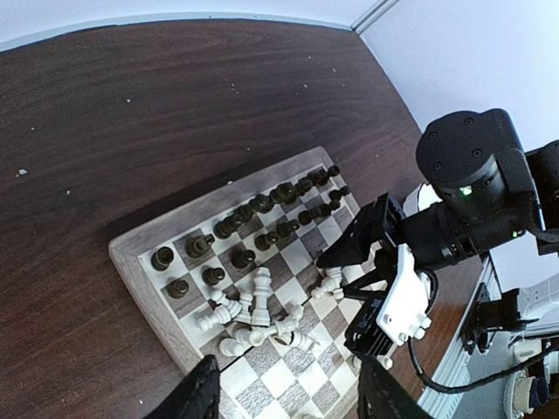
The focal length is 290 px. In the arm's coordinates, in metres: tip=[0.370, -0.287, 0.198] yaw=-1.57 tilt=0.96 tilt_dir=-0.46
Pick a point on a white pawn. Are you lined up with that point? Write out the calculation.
White pawn: at (220, 316)
Going straight down, the gripper lands at: (187, 345)
Offset right in the image ≈ 0.024 m
Offset up in the image ≈ 0.027 m
Image right, in the arm's axes = (cos(yaw), sin(yaw)) = (cos(-1.57), sin(-1.57)) = (0.001, -1.000)
Image up, in the arm's axes = (-sin(yaw), cos(yaw)) = (1.000, 0.001)
Move = offset right × image right + offset up × image up = 0.024 × (0.001, -1.000) + 0.027 × (1.000, 0.001) = (0.027, -0.024) m
Goal = tip + move = (0.370, -0.287) + (0.027, -0.024) = (0.397, -0.311) m
Distance to move = √(0.027² + (-0.024)²) = 0.036 m
Lined up (within 0.02 m)? 0.036 ≥ 0.02, so no
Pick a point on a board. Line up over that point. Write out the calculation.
Board: at (278, 381)
Going straight down, the gripper lands at: (187, 345)
Offset right in the image ≈ 0.090 m
Offset up in the image ≈ -0.034 m
Image right, in the arm's axes = (cos(yaw), sin(yaw)) = (cos(-1.57), sin(-1.57)) = (0.001, -1.000)
Image up, in the arm's axes = (-sin(yaw), cos(yaw)) = (1.000, 0.001)
Move = offset right × image right + offset up × image up = 0.090 × (0.001, -1.000) + (-0.034) × (1.000, 0.001) = (-0.034, -0.090) m
Goal = tip + move = (0.370, -0.287) + (-0.034, -0.090) = (0.336, -0.377) m
Distance to move = √((-0.034)² + (-0.090)²) = 0.096 m
Lined up to begin with (within 0.02 m)? 0.096 ≥ 0.02, so no
